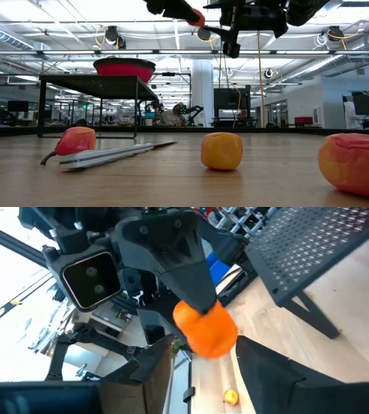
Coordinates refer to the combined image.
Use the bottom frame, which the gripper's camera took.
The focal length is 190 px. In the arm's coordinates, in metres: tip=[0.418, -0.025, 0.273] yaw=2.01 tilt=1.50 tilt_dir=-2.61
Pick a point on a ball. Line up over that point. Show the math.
Ball: at (205, 329)
Going straight down, the gripper lands at: (203, 342)
Error right in the picture ≈ 0.008 m
Error up in the picture ≈ 0.002 m
Picture right, in the arm's axes = (cos(yaw), sin(yaw)) = (cos(2.01), sin(2.01)) = (-0.425, 0.905)
Picture up, in the arm's axes = (-sin(yaw), cos(yaw)) = (-0.905, -0.425)
Move = error right * picture right + error up * picture up = 0.008 * (-0.425, 0.905) + 0.002 * (-0.905, -0.425) = (-0.005, 0.006) m
Target = tip + move = (0.418, -0.025) + (-0.005, 0.006) = (0.413, -0.019) m
Length of the move = sqrt((-0.005)^2 + 0.006^2) = 0.008 m
Lined up already (within 0.02 m)? 0.008 < 0.02, so yes
